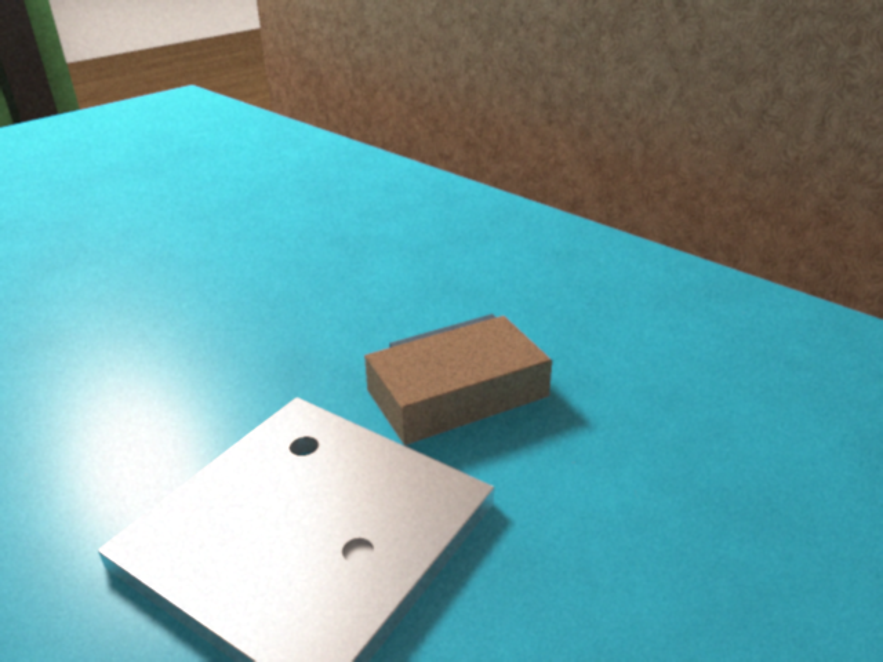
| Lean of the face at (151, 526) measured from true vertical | 90° |
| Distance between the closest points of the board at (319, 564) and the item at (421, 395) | 0.4 inches |
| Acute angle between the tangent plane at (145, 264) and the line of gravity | 90° |
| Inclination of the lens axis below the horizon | 33° |
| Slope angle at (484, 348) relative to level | 0° |
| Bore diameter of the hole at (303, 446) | 0.6 inches |
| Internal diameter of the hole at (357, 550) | 0.6 inches |
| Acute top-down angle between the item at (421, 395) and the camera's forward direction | 64° |
